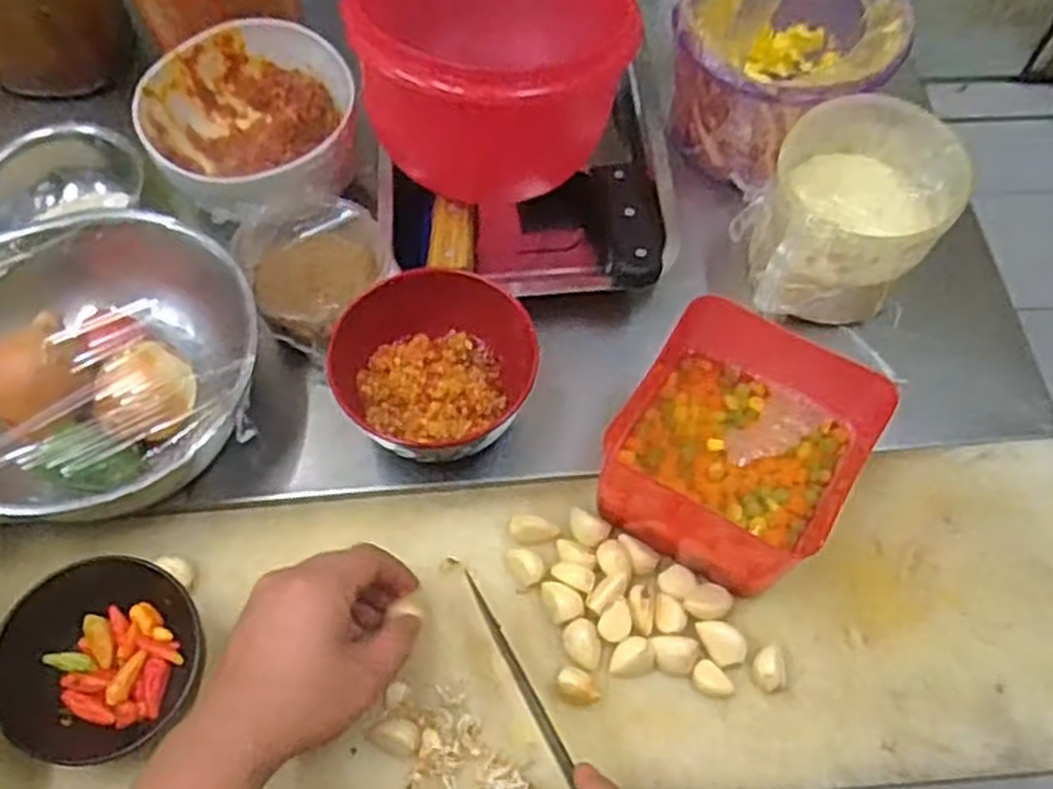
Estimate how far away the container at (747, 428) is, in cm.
49.3
